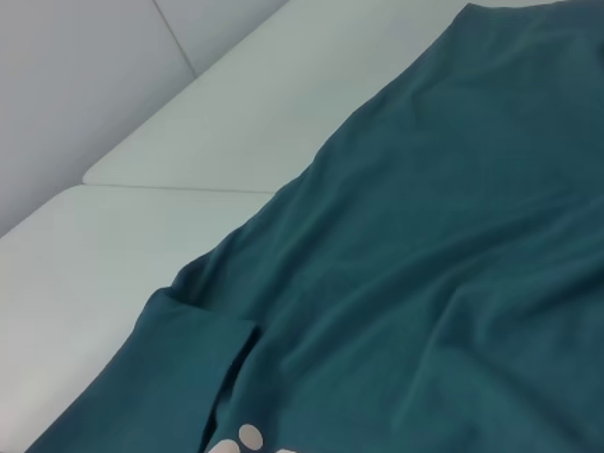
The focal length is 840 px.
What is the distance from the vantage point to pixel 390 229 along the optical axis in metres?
0.521

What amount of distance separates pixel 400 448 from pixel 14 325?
40.5cm

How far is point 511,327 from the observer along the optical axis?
1.316 ft

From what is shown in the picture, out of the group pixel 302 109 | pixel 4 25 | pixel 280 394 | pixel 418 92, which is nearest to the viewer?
pixel 280 394

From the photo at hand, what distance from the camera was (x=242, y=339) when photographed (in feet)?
1.546

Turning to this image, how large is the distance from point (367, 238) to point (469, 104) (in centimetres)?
14.7

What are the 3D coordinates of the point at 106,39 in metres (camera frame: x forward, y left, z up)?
(0.943, 0.218, 0.209)

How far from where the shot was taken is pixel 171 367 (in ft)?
1.590

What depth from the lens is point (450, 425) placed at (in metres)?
0.370

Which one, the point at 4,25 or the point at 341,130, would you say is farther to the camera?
the point at 4,25

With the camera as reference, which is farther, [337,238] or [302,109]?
[302,109]

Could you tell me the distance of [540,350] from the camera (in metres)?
0.382

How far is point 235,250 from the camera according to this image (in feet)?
1.931

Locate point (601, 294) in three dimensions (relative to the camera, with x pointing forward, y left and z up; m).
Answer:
(0.394, -0.137, -0.031)

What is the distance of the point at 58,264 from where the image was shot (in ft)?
2.406

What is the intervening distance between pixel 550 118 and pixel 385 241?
0.440ft

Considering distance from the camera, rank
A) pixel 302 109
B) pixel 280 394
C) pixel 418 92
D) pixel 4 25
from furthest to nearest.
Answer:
pixel 4 25
pixel 302 109
pixel 418 92
pixel 280 394

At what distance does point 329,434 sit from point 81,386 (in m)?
0.215

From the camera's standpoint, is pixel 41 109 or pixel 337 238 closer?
pixel 337 238

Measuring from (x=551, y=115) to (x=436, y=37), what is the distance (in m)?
0.237

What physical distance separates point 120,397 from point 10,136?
0.491 metres

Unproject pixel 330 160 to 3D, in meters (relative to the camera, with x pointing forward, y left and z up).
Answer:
(0.631, -0.021, 0.050)

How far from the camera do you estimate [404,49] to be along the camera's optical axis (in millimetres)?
763
